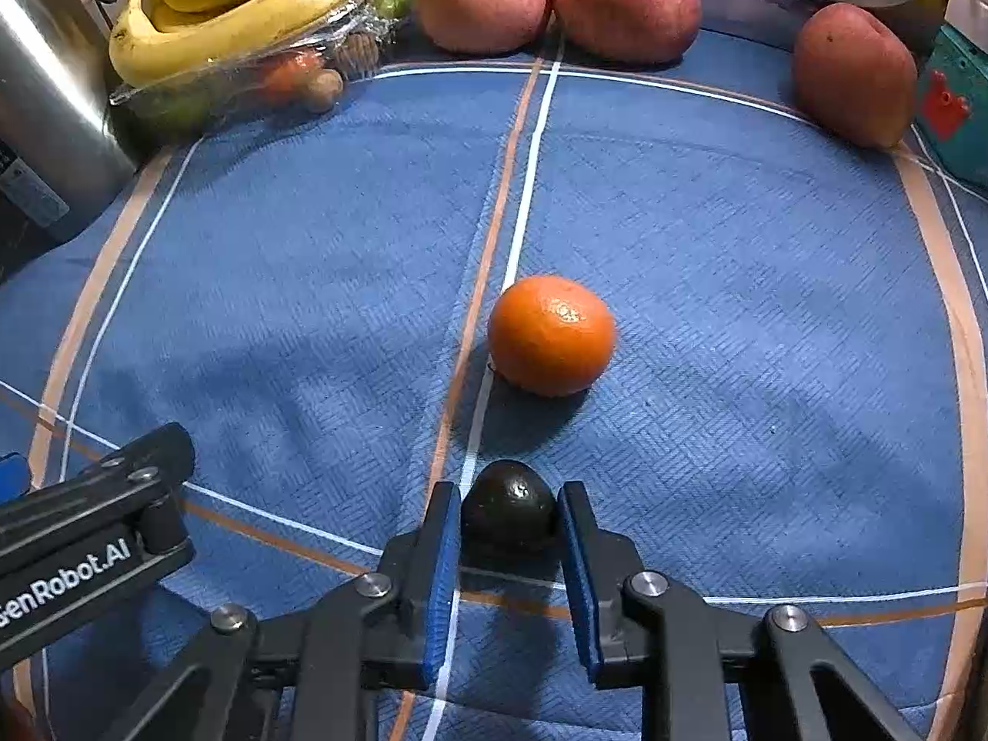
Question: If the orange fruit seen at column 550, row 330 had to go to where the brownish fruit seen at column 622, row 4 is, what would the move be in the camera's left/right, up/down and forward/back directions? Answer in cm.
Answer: right 4.5, up 16.5, forward 4.6

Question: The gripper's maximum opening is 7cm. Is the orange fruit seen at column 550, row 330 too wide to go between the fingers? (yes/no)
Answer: no

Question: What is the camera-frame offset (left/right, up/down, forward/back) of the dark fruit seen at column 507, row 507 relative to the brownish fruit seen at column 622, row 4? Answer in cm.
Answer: left 5.6, down 21.1, back 4.9

